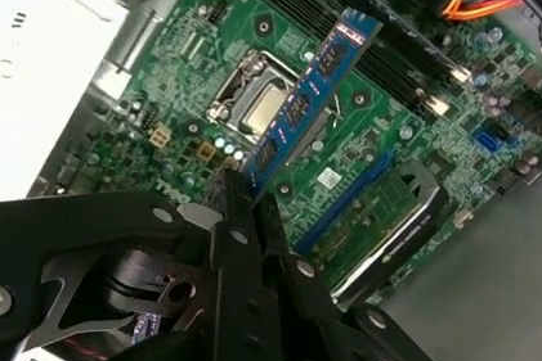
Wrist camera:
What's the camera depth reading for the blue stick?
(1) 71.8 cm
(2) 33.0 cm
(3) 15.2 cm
(3)
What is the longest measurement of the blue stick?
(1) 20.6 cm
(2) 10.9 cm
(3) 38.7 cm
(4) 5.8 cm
(4)
